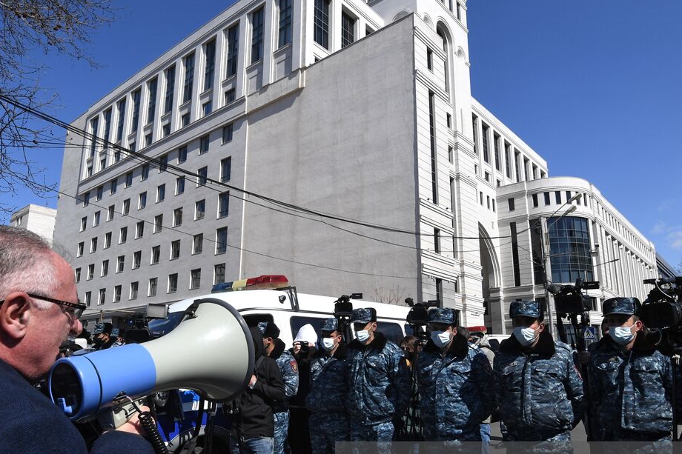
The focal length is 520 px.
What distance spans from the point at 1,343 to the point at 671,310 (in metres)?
3.55

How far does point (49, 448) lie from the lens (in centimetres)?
110

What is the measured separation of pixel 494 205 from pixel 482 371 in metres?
51.2

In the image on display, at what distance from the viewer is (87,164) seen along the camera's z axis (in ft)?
168

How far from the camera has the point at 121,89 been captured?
49.5m

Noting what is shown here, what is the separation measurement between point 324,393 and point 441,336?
1.54 metres

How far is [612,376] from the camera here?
436 cm

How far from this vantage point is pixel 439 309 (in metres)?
5.48

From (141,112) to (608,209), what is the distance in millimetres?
62503

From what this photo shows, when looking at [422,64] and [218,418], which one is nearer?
[218,418]

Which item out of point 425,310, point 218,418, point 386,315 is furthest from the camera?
point 386,315

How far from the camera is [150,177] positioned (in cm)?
4298

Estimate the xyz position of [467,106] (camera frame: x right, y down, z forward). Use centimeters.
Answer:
(931, -885, 3900)

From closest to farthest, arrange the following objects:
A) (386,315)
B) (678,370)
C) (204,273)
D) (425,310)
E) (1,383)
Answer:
(1,383), (678,370), (425,310), (386,315), (204,273)

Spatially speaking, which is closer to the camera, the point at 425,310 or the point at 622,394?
the point at 622,394

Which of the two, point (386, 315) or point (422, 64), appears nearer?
point (386, 315)

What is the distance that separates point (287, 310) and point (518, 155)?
2474 inches

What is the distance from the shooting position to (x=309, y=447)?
6.59 m

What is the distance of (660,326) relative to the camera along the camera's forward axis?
328cm

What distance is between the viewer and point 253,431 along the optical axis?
4939 millimetres

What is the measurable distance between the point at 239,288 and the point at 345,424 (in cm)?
671

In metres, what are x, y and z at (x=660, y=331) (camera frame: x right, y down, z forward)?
(2.09, 0.69, 3.37)

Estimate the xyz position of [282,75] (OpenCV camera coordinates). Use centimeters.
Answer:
(-396, -1017, 3573)
